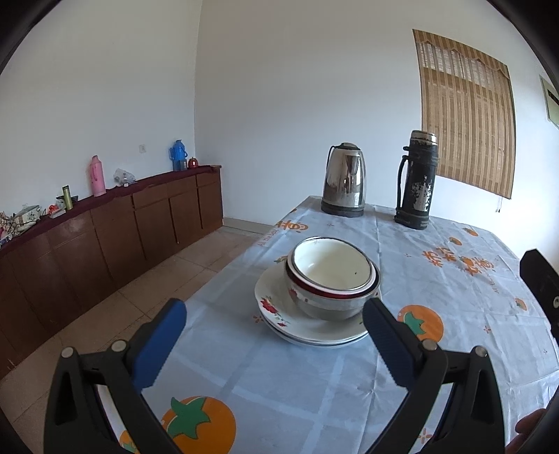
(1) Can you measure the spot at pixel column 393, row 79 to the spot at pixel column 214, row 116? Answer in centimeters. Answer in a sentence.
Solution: The segment joining the spot at pixel column 393, row 79 and the spot at pixel column 214, row 116 has a length of 200.2 centimeters.
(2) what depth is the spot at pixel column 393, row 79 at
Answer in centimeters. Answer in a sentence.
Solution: Seen from the camera, the spot at pixel column 393, row 79 lies at a depth of 127.1 centimeters.
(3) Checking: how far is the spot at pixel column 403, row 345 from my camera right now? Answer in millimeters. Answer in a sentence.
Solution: Measured from the camera, the spot at pixel column 403, row 345 is 62 millimeters away.
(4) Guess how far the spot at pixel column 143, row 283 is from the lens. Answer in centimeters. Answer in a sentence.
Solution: From where the picture was taken, the spot at pixel column 143, row 283 is about 159.9 centimeters away.
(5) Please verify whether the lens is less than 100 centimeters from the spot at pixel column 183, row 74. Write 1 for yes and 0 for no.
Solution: 0
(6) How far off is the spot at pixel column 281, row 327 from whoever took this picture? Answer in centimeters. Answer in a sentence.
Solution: Relative to the camera, the spot at pixel column 281, row 327 sits at a depth of 22.3 centimeters.
